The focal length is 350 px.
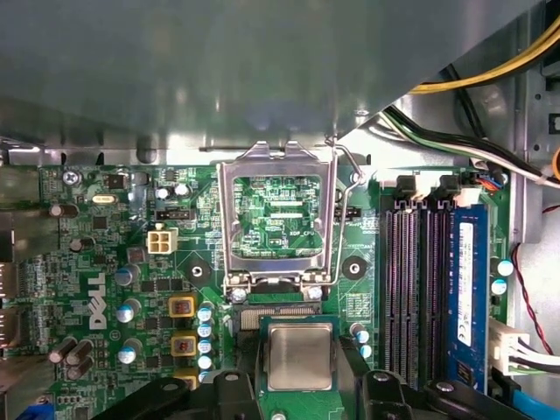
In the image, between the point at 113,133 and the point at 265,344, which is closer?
the point at 113,133

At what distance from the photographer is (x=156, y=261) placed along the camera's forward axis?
0.529 feet

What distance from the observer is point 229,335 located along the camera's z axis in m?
0.165

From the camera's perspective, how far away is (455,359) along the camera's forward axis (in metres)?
0.160

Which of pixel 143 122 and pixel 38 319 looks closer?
pixel 143 122

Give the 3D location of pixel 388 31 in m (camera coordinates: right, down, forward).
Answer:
(0.016, -0.027, 0.050)

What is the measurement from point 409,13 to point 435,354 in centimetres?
16.5

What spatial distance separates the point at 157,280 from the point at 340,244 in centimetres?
8.7

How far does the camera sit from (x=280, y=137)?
0.141 meters

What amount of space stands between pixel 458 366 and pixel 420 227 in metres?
0.066

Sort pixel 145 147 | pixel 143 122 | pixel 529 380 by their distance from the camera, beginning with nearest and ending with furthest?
1. pixel 143 122
2. pixel 145 147
3. pixel 529 380

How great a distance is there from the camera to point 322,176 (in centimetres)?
14.3

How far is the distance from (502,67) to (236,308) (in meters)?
0.145

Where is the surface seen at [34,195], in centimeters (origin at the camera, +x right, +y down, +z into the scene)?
(-10.9, -0.8, 15.2)

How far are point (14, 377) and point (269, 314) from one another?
0.106 metres

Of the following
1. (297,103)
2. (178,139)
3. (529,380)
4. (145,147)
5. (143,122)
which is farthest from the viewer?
(529,380)

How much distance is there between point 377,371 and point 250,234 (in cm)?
8.0

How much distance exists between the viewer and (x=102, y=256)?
0.158 m

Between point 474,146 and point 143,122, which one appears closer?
point 143,122

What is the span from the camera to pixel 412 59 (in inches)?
2.37

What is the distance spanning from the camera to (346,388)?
5.03 inches

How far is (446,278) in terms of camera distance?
165 millimetres

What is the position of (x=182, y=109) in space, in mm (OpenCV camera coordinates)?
(-27, -29, 95)
